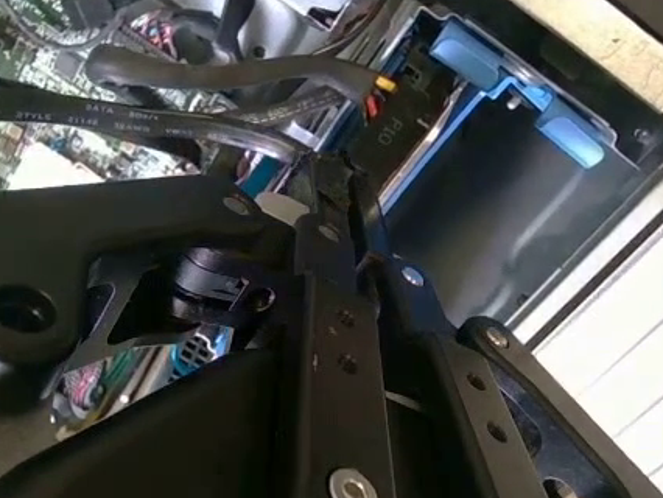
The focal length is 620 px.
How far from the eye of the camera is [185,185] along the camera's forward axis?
107mm

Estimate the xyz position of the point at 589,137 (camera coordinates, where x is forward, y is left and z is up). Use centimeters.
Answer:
(14.2, -5.9, 2.6)

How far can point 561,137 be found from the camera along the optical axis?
0.476 ft

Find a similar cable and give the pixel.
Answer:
(142, 117)

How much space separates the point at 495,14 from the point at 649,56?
3.5cm

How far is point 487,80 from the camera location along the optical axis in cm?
14.1

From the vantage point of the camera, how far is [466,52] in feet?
0.455

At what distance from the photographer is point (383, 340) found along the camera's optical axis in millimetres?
111

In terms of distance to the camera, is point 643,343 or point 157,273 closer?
point 157,273

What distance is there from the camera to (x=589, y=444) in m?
0.099

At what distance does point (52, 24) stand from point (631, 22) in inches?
9.78

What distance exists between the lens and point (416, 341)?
10.2cm

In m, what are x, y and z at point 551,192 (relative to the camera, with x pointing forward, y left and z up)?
(0.194, -0.069, 0.018)

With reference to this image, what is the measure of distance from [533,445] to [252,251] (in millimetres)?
58

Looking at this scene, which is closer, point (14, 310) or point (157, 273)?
point (14, 310)

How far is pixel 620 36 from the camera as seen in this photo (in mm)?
126

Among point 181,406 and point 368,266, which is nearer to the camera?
point 181,406
